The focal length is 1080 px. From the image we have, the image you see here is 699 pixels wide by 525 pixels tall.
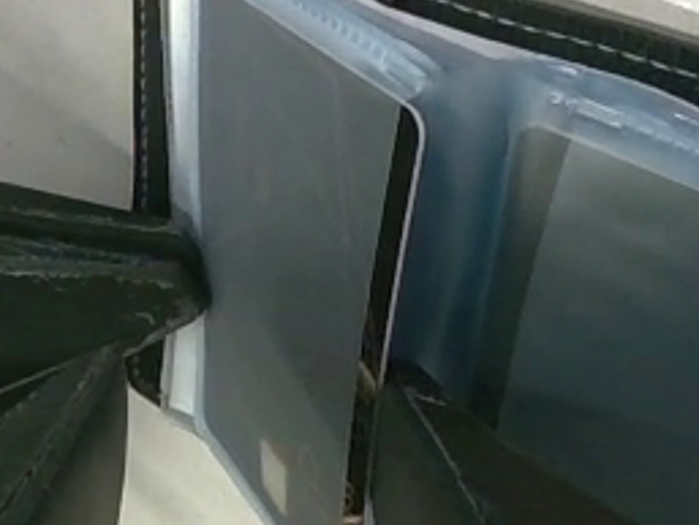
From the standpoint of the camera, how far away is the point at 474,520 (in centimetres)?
8.9

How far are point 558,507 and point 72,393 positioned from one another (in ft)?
0.190

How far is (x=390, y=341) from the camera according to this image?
0.140 meters

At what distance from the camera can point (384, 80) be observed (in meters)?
0.129

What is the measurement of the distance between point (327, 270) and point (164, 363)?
67mm

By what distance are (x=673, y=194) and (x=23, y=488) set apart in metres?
0.073

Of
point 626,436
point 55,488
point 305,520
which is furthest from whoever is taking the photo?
point 305,520

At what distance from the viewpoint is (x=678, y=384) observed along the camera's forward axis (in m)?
0.124

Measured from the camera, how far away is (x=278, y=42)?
0.144 meters

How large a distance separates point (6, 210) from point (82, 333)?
0.98 inches

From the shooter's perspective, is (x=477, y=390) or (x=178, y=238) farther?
(x=178, y=238)

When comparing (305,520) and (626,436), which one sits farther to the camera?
(305,520)

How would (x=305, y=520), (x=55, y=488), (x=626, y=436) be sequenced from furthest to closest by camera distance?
(x=305, y=520) > (x=626, y=436) > (x=55, y=488)

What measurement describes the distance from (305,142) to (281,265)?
0.071ft

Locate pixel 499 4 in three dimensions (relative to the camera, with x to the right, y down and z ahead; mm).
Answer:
(17, -30, 126)

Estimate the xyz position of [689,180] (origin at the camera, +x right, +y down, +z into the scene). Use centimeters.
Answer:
(3.5, -0.9, 11.5)

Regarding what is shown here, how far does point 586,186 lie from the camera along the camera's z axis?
0.123m

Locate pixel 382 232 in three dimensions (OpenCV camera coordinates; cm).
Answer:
(0.4, -0.4, 13.4)

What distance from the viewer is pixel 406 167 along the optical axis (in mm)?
127

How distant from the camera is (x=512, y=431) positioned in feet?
0.473

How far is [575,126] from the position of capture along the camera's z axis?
0.122 m
